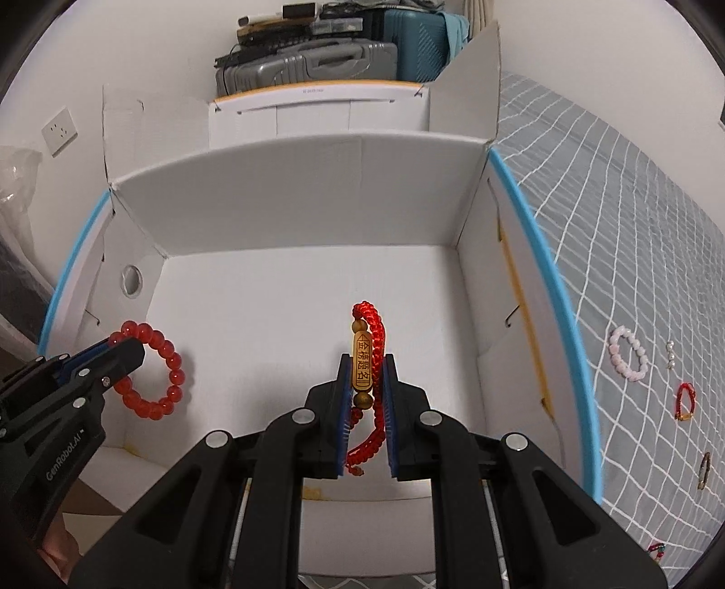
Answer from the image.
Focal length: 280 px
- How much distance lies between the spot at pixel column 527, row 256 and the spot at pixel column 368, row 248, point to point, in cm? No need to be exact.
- about 16cm
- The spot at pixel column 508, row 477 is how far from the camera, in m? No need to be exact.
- about 0.05m
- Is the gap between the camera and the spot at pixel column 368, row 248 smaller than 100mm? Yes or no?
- no
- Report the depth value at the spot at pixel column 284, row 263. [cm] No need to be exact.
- about 26cm
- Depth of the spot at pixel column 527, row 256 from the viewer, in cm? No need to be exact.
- about 13cm
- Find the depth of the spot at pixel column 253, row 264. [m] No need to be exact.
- about 0.26m
